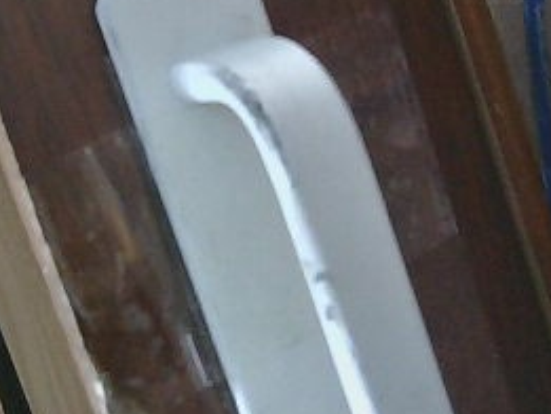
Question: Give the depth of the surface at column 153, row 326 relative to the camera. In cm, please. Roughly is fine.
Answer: Around 17cm

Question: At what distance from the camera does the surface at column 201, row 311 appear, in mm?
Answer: Around 171mm

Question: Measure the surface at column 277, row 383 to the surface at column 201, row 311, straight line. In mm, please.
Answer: Around 18mm

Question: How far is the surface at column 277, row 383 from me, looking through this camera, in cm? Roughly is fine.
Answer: Around 17cm

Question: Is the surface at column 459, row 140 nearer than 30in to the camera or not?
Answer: Yep

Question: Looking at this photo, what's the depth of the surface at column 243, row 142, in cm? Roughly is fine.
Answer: Around 17cm

